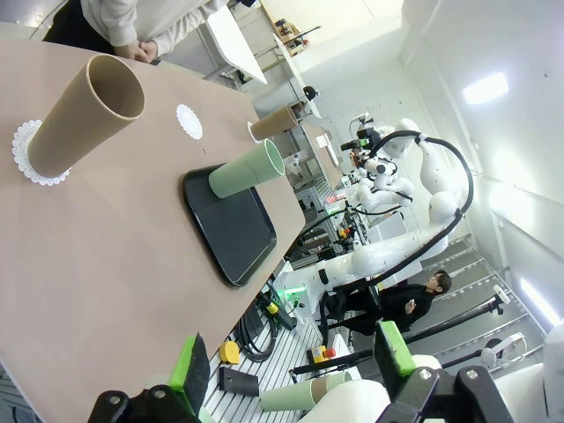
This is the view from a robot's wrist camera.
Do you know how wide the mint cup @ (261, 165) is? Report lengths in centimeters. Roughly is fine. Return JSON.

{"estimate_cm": 7}

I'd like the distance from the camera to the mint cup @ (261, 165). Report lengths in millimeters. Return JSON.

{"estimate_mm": 646}

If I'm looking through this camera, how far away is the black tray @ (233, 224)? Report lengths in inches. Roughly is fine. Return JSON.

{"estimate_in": 29}

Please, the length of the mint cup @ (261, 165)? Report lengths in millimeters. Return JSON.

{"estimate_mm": 170}

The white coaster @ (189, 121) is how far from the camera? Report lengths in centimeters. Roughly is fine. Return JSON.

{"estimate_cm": 73}

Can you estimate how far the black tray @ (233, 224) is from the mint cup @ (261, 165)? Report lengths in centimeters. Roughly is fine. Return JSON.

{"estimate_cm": 17}

